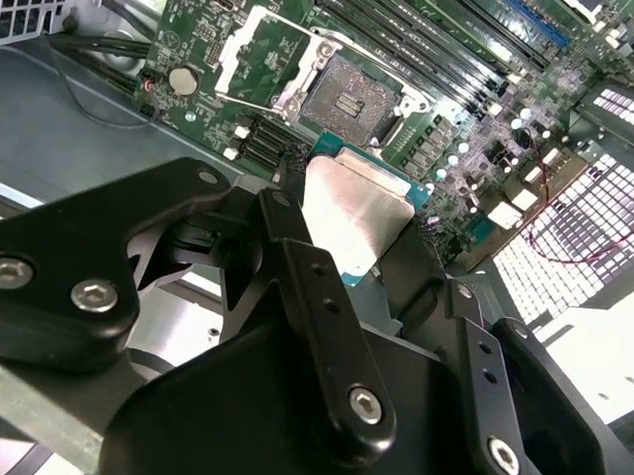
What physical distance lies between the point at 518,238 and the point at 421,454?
11.52 inches

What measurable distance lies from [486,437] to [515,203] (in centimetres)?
28.6

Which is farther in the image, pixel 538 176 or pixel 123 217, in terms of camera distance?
pixel 538 176

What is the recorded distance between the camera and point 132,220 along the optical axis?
8.1cm

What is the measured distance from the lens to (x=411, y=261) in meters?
0.140

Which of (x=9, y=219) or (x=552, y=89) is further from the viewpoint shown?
(x=552, y=89)

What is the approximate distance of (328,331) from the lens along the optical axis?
7.2 centimetres

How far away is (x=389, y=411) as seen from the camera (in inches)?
2.50

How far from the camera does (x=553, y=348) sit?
252 mm

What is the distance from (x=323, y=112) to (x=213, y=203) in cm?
22.7

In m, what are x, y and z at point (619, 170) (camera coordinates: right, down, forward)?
(0.198, -0.044, 0.263)

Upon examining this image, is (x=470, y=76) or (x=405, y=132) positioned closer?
(x=470, y=76)

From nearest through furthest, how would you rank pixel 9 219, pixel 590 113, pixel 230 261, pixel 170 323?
pixel 9 219
pixel 230 261
pixel 590 113
pixel 170 323

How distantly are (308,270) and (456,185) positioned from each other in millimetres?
286

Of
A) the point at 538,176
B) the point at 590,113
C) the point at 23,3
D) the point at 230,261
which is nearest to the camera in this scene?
the point at 230,261

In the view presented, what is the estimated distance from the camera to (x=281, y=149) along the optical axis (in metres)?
0.327

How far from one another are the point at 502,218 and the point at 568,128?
83 millimetres

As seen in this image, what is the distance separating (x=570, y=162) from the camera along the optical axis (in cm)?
30.2

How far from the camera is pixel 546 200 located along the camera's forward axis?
287 mm

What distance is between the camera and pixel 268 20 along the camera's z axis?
278 mm

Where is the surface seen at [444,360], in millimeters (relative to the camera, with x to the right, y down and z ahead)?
(28, 28, 91)

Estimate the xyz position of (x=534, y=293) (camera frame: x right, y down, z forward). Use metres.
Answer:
(0.149, 0.039, 0.279)

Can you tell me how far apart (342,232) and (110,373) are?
10.1 centimetres
